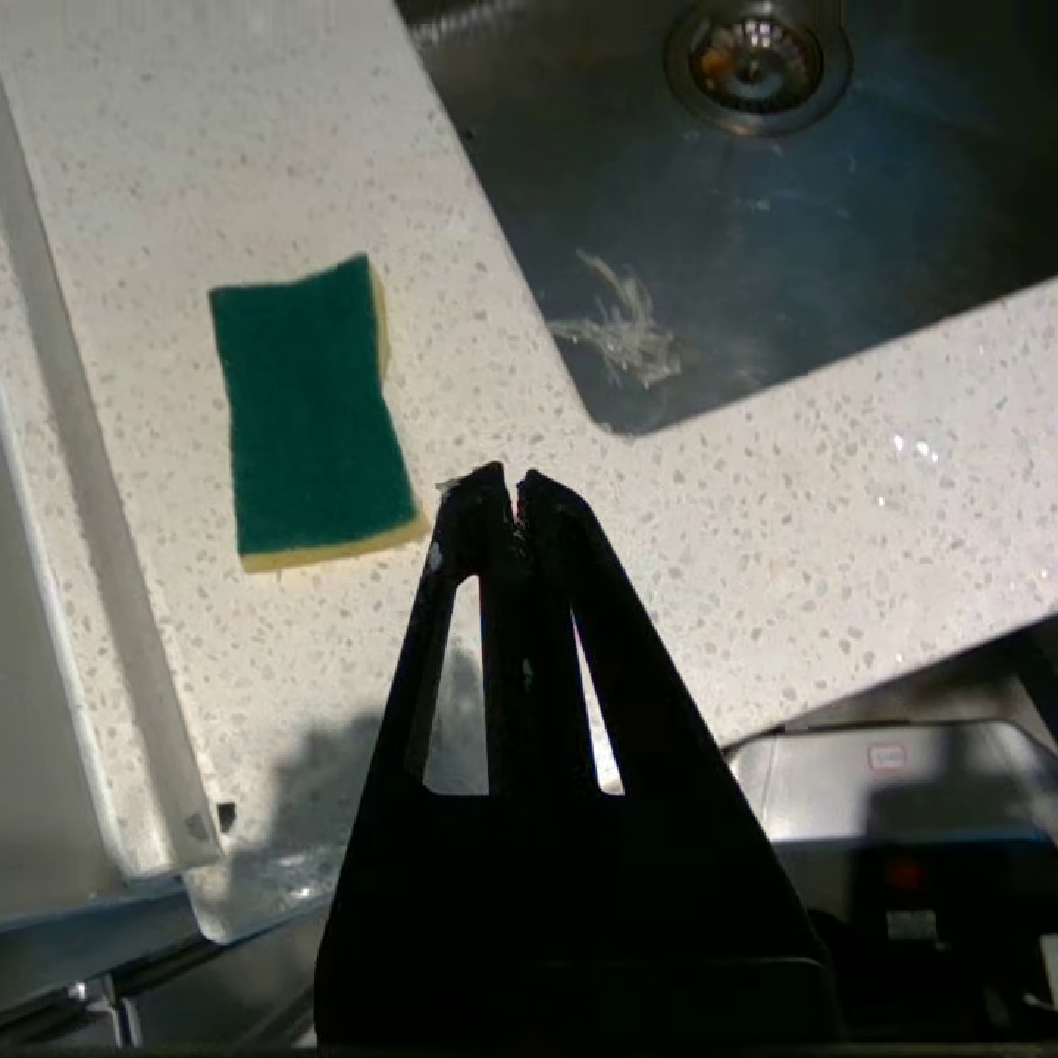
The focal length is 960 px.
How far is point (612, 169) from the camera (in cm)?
60.6
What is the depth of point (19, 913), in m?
0.19
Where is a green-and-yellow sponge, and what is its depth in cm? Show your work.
Position in the image: (312, 413)
Edge pixels: (229, 430), (383, 399)
Apparent size = √((383 - 229)² + (430 - 399)²) = 157 px
True size ≈ 5.2 cm
Distance from the camera = focal length · true size / apparent size = 960 · 5.2 / 157 = 31.8 cm
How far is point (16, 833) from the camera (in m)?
0.20
